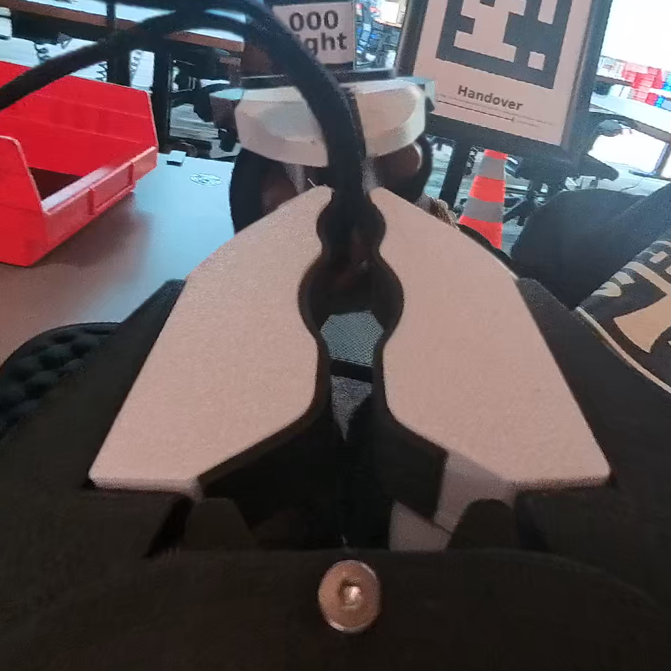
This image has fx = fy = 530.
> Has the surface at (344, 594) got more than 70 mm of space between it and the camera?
no
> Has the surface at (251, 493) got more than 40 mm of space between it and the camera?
yes
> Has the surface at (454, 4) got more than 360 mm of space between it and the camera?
yes
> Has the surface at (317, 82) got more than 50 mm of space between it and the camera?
yes
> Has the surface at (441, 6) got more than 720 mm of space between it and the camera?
no
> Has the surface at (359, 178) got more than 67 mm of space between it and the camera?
yes
